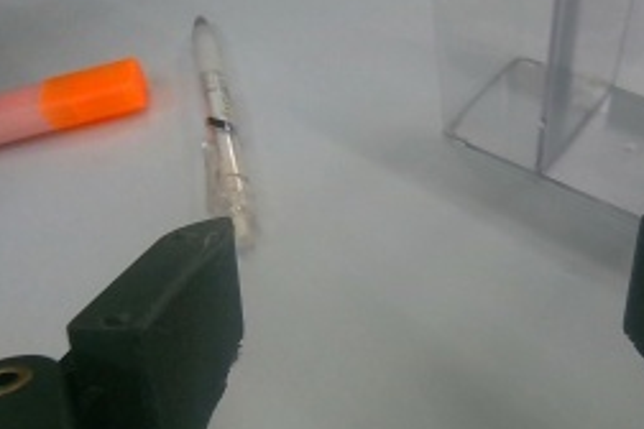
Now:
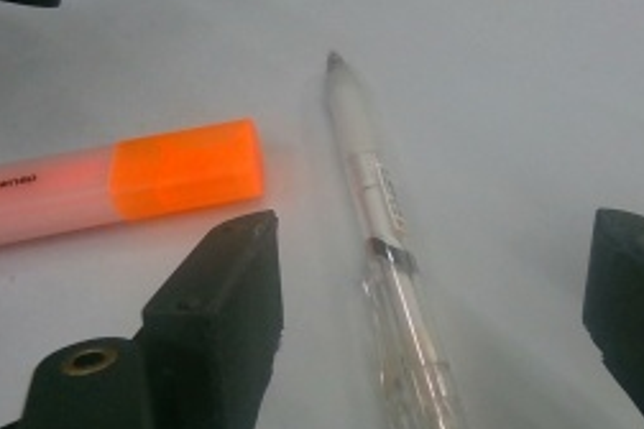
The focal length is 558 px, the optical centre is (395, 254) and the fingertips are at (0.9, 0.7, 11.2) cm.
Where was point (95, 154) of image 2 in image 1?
[30, 88]
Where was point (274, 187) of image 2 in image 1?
[154, 102]
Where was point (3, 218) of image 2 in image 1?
out of view
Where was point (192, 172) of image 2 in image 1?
[97, 95]
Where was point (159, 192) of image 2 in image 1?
[75, 109]
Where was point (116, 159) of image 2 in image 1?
[44, 90]
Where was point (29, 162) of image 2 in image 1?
out of view
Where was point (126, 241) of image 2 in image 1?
[57, 146]
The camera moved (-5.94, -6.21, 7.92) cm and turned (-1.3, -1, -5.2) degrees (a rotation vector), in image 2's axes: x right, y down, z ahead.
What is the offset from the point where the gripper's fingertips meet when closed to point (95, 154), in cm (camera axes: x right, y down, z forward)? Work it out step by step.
Match in image 1: (30, 88)
Lens distortion: small
Without the rotation = (30, 88) rotated by (1.3, 1, 5.2) degrees = (58, 44)
Shift in y = 44 - 154 = -110 px
Pixels from centre = 44 - 254 = -210 px
Depth = (focal length × move down - pixels from centre × move ahead) / shift = (558 × (-6.21) - (-210) × 7.92) / (-110) = (-3465.18 - (-1663.2)) / (-110) = -1801.98 / (-110) = 16.4 cm
Right of the camera = (x - centre x) × depth / focal length = (95 - 395) × 16.4 / 558 = -8.8 cm
Down from the camera = (y - centre y) × depth / focal length = (154 - 254) × 16.4 / 558 = -2.9 cm
From the fingertips = (right, down, depth) - fingertips = (-8.8, -2.9, 16.4) - (0.9, 0.7, 11.2) = (-9.7, -3.6, 5.2) cm
Between the fingers? no
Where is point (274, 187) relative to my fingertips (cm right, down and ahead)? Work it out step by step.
Match in image 1: (154, 102)
Lens distortion: small
Without the rotation = (154, 102) rotated by (1.3, 1, 5.2) degrees = (179, 69)
Shift in y = 69 - 187 = -118 px
Pixels from centre = 69 - 254 = -185 px
Depth = (focal length × move down - pixels from centre × move ahead) / shift = (558 × (-6.21) - (-185) × 7.92) / (-118) = (-3465.18 - (-1465.2)) / (-118) = -1999.98 / (-118) = 16.9 cm
Right of the camera = (x - centre x) × depth / focal length = (274 - 395) × 16.9 / 558 = -3.7 cm
Down from the camera = (y - centre y) × depth / focal length = (187 - 254) × 16.9 / 558 = -2.0 cm
From the fingertips = (right, down, depth) - fingertips = (-3.7, -2.0, 16.9) - (0.9, 0.7, 11.2) = (-4.6, -2.7, 5.7) cm
Between the fingers? no
